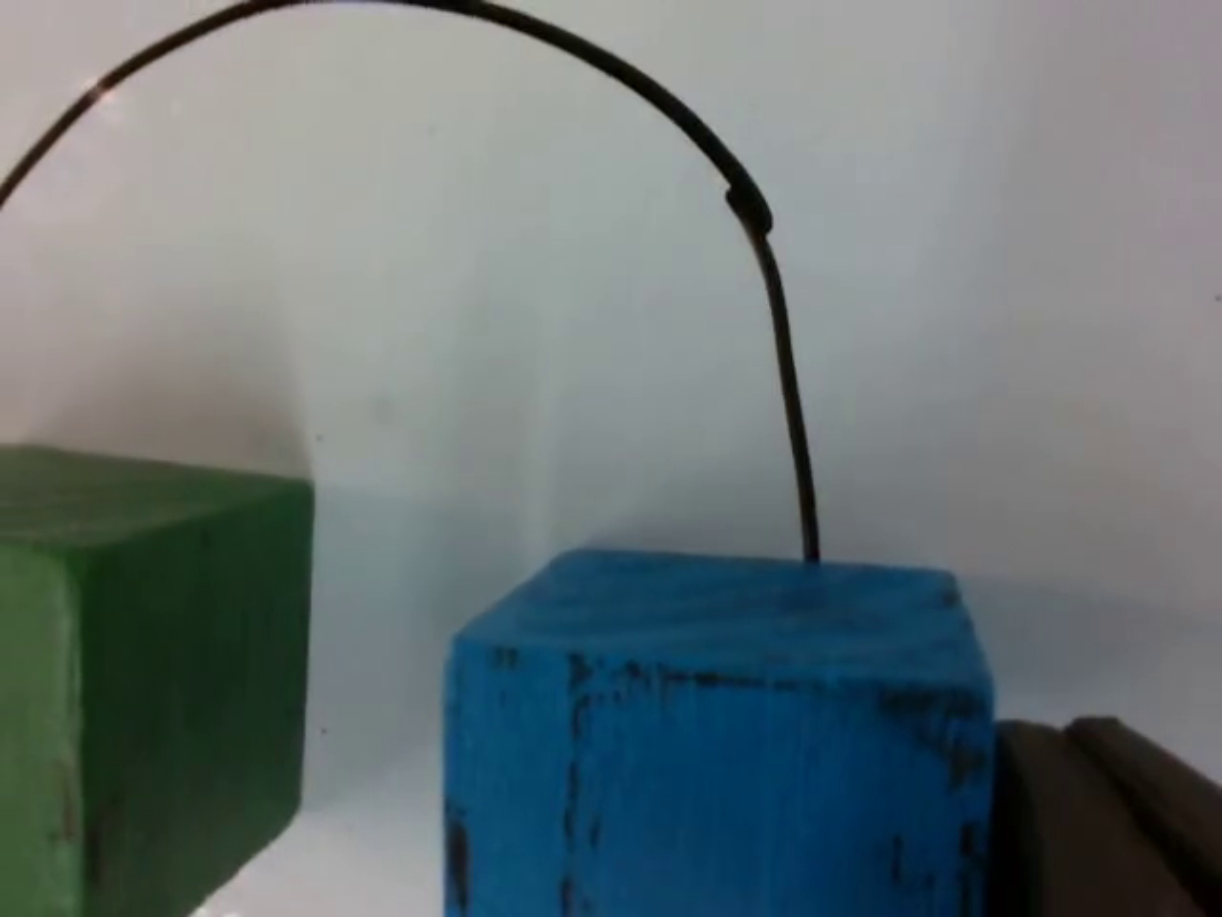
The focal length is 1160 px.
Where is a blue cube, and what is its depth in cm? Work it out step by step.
Pixel: (707, 736)
Opposite edges: (447, 733), (993, 733)
Apparent size = 993 - 447 = 546 px
Physical size ≈ 4.8 cm
Distance from the camera = focal length · physical size / apparent size = 1160 · 4.8 / 546 = 10.2 cm
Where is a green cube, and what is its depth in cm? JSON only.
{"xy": [155, 581], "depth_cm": 12.6}
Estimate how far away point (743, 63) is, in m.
0.142
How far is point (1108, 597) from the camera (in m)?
0.140
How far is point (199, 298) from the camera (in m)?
0.163
